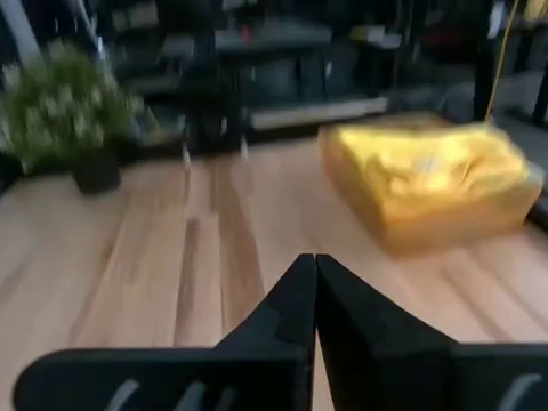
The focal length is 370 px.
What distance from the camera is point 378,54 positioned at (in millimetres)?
2413

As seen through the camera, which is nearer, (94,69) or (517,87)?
(94,69)

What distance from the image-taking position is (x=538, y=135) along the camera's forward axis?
2736mm

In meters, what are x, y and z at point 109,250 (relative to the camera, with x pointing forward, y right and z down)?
(0.449, -0.198, 0.054)

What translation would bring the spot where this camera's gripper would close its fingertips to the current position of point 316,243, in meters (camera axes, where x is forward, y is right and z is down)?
(0.317, 0.036, 0.025)

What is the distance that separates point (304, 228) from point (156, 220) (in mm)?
199

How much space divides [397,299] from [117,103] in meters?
0.444

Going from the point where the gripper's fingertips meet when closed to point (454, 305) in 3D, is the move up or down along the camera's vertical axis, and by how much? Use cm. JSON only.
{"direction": "down", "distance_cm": 7.1}

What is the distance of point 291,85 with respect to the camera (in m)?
3.420

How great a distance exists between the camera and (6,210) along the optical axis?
56.4 cm

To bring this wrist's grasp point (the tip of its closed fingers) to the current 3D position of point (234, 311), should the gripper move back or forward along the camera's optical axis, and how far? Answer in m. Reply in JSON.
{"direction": "forward", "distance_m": 0.239}

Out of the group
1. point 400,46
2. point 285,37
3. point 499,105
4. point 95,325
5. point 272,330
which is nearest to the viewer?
point 272,330

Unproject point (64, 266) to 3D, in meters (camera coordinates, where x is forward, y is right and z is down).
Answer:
(0.430, -0.240, 0.070)

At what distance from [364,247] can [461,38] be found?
2277 millimetres

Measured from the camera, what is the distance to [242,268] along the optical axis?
0.399 metres

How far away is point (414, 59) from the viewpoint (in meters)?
2.422

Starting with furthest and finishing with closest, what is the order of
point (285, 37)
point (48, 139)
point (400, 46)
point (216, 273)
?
point (400, 46) → point (285, 37) → point (48, 139) → point (216, 273)

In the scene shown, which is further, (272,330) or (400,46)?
(400,46)

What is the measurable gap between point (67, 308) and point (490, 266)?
42.4cm

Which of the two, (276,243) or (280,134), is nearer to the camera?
(276,243)

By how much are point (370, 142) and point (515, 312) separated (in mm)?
251

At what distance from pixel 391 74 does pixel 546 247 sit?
319.9cm

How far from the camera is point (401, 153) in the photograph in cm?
42.6

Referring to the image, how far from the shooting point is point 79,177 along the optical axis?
554mm

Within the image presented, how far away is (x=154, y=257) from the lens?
0.430 metres

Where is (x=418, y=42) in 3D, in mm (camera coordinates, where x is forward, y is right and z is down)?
(2153, 851, -957)

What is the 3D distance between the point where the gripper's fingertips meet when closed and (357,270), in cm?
28.5
